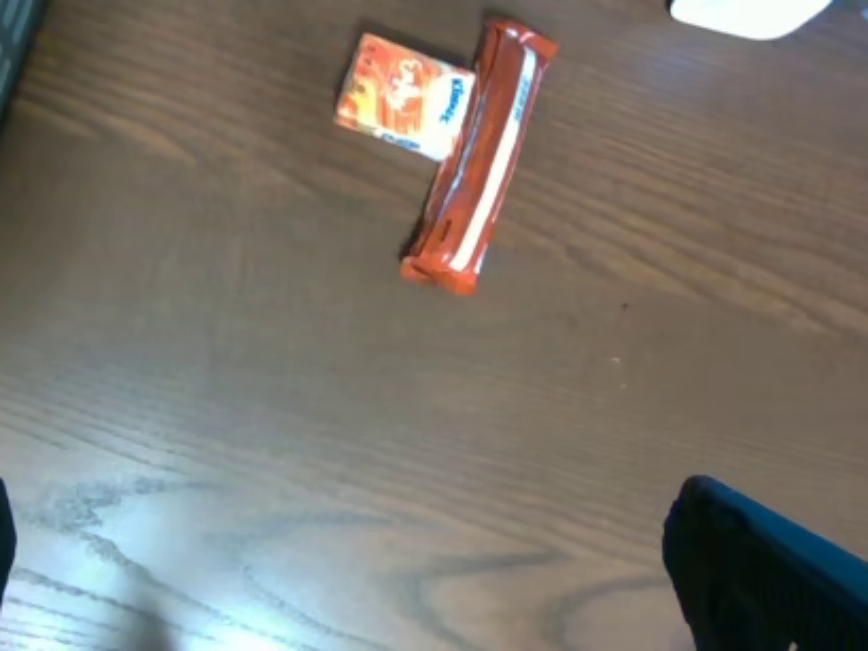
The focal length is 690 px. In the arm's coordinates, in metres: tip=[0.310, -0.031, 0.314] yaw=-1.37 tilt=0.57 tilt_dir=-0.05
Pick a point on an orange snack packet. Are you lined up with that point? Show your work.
Orange snack packet: pixel (446, 251)
Going straight down, the gripper lands at: (246, 377)
Offset right in the picture ≈ 0.118 m
Offset up in the picture ≈ 0.078 m
Picture right, in the arm's axes = (cos(yaw), sin(yaw)) = (cos(-1.37), sin(-1.37)) = (0.199, -0.980)
Picture up, in the arm's axes = (-sin(yaw), cos(yaw)) = (0.980, 0.199)
Move = offset right × picture right + offset up × picture up = 0.118 × (0.199, -0.980) + 0.078 × (0.980, 0.199) = (0.100, -0.100) m
Goal = tip + move = (0.310, -0.031) + (0.100, -0.100) = (0.410, -0.131) m
Length of the move = √(0.100² + (-0.100)²) = 0.141 m
Lined up (within 0.02 m)? 0.141 ≥ 0.02, so no
